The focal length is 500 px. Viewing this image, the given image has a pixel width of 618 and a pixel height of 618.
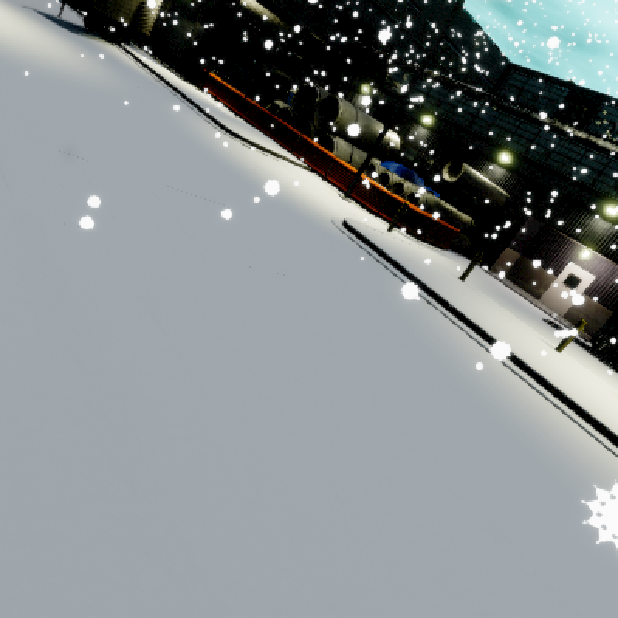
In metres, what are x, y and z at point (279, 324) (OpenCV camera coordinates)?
(-0.44, 0.23, 7.03)

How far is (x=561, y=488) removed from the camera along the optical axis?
736 cm

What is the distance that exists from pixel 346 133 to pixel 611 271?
15.0 m

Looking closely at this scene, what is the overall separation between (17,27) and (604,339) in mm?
25169

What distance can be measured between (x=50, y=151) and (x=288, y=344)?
5425 mm

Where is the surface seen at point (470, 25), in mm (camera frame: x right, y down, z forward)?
(13720, -24361, 44292)

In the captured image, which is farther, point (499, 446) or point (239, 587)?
point (499, 446)

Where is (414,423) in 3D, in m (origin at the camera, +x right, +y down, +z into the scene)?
(1.37, 1.52, 6.59)

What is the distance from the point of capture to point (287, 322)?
7.26m

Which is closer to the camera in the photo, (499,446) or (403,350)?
(499,446)

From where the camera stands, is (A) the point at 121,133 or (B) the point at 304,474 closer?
(B) the point at 304,474

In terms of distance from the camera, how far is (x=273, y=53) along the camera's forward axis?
116 feet

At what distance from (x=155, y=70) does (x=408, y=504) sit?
27.8 m

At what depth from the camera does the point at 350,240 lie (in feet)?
50.3

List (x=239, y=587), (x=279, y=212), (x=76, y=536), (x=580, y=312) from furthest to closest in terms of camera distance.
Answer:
1. (x=580, y=312)
2. (x=279, y=212)
3. (x=239, y=587)
4. (x=76, y=536)

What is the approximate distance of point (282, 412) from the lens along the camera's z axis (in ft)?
16.7

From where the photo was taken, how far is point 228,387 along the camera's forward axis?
4.97 meters

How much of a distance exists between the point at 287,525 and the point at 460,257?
2456cm

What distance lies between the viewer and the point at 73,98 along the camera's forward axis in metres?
12.4

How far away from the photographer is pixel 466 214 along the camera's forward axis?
1127 inches

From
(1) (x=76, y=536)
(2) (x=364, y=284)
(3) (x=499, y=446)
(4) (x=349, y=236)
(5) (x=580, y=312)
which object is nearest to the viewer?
(1) (x=76, y=536)

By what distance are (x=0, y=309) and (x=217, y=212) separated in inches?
257

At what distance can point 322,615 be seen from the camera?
3.27 meters
